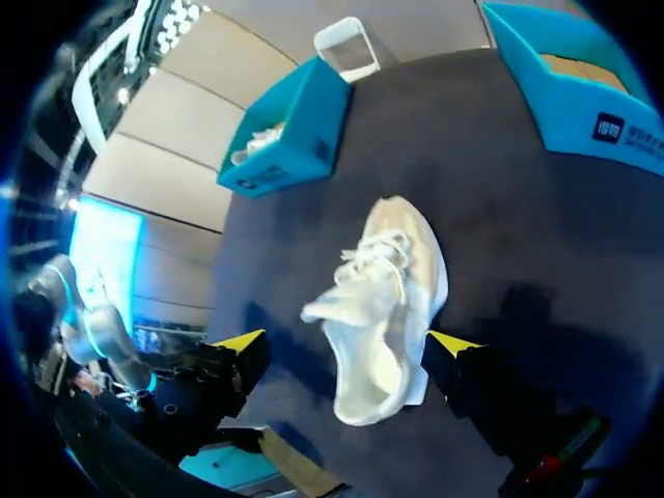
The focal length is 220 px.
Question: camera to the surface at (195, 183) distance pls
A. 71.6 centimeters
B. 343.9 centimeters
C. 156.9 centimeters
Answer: C

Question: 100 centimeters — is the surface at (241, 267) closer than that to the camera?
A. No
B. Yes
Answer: B

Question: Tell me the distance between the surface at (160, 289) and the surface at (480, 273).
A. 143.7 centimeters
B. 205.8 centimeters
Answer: B

